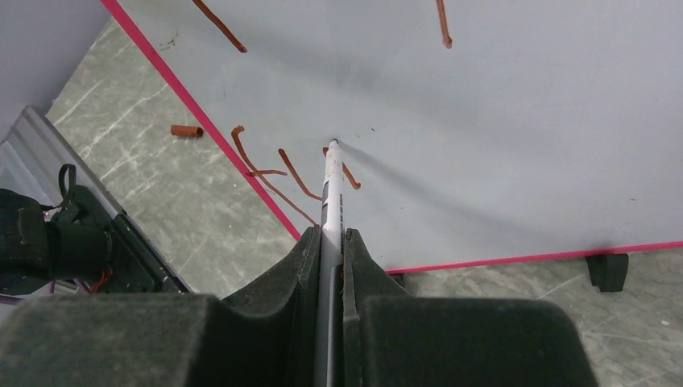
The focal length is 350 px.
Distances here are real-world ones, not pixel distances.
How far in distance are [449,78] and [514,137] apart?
49 mm

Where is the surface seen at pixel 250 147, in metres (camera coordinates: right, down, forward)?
(-0.053, -0.024, 0.190)

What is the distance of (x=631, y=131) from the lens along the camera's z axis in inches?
6.43

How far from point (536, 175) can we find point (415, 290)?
0.495ft

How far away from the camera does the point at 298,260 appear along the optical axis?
0.343 ft

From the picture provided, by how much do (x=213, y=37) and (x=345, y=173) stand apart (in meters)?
0.096

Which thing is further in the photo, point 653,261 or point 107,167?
point 107,167

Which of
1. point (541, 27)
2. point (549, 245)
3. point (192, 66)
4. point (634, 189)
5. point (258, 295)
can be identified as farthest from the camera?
point (549, 245)

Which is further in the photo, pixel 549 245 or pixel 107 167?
pixel 107 167

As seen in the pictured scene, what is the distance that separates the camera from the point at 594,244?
23.8 centimetres

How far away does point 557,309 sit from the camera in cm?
3.5

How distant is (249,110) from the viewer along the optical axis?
0.563ft

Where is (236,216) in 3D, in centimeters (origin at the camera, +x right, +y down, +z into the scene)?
(-11.9, 2.6, 37.4)

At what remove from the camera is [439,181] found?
0.658 feet

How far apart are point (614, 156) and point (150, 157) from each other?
459 mm

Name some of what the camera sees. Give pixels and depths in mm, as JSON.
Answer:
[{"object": "whiteboard", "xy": [484, 120], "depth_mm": 166}, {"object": "white marker", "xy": [329, 201], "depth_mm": 151}]

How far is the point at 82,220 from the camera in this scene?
436mm

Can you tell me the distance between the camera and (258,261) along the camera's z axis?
355 mm
